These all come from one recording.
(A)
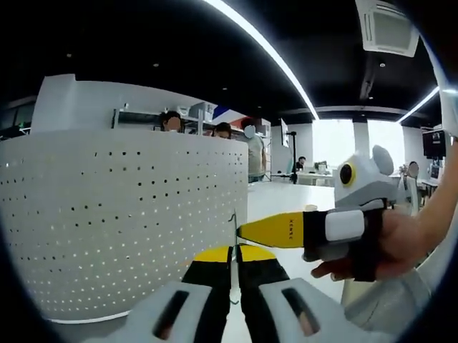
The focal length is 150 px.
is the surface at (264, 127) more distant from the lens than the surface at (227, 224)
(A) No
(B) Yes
(B)
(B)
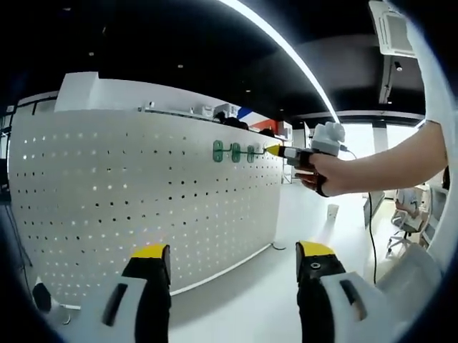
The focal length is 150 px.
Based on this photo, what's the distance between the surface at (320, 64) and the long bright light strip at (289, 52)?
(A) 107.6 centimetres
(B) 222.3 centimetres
(A)
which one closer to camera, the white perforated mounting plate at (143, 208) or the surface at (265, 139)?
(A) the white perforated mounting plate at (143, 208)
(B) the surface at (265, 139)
(A)
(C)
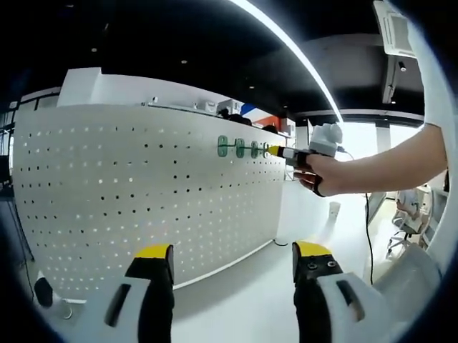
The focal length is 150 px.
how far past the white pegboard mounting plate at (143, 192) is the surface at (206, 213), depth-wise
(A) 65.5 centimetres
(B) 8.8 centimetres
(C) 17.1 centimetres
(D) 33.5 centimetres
(B)
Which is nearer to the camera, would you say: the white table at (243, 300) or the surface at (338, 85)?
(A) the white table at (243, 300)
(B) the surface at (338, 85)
(A)
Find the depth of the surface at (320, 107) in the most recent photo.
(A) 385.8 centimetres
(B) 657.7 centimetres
(A)
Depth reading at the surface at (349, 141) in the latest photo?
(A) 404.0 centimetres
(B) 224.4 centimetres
(A)
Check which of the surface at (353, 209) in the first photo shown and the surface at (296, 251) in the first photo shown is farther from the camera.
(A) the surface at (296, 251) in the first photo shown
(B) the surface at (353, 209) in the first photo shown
(A)
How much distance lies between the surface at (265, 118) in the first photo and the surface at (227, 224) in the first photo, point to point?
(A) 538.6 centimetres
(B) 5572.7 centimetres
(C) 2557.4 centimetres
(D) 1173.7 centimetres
(A)
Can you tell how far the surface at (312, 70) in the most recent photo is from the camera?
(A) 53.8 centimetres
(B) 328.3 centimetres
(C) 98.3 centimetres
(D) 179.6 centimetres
(D)
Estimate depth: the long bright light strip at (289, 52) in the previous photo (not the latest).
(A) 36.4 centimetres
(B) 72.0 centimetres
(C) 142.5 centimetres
(C)
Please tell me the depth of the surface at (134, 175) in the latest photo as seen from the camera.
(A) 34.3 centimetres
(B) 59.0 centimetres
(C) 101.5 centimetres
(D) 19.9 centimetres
(D)
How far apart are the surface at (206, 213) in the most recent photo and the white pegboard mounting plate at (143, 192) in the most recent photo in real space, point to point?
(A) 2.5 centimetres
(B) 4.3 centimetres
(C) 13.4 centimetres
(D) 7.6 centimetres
(C)
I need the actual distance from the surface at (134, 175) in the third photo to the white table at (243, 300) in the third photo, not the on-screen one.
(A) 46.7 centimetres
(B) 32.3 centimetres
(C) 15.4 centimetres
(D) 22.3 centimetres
(B)
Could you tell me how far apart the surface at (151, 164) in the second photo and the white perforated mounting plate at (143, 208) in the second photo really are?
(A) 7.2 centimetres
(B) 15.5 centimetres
(A)
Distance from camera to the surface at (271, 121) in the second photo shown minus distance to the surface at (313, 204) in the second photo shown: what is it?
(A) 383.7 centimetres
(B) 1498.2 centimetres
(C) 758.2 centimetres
(A)
